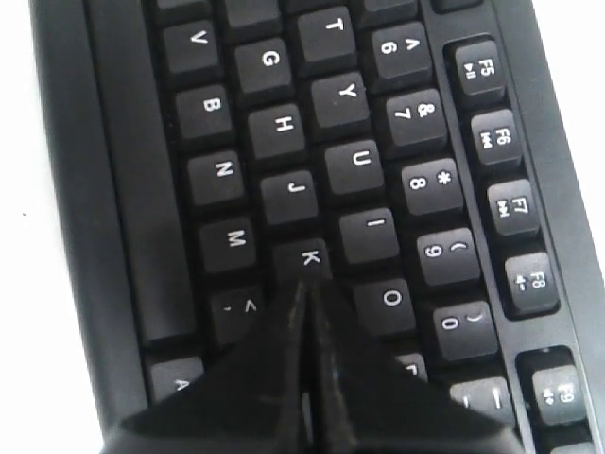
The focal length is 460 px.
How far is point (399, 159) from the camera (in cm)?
12.6
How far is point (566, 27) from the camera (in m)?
0.14
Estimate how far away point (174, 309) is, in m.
0.13
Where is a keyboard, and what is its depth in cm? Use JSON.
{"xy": [372, 146], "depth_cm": 12.5}
